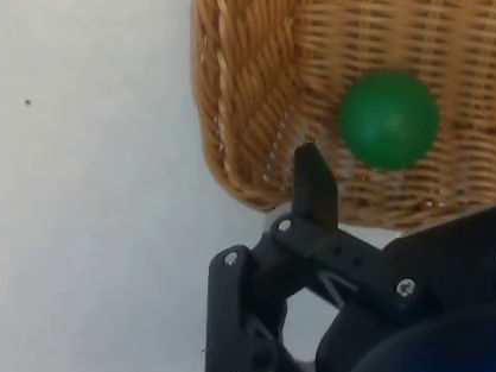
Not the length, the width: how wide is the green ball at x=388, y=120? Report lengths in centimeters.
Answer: Roughly 4.4 cm.
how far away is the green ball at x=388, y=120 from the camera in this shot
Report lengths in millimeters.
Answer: The camera is 307 mm from the green ball at x=388, y=120.
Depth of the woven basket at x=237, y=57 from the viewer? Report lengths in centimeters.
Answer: The woven basket at x=237, y=57 sits about 27.7 cm away.
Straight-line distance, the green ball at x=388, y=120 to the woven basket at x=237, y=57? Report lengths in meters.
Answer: approx 0.069 m
